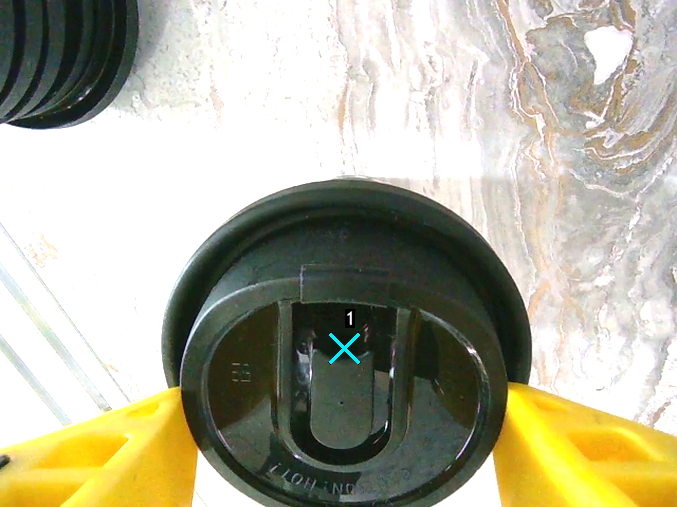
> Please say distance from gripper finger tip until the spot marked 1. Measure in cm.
2.1
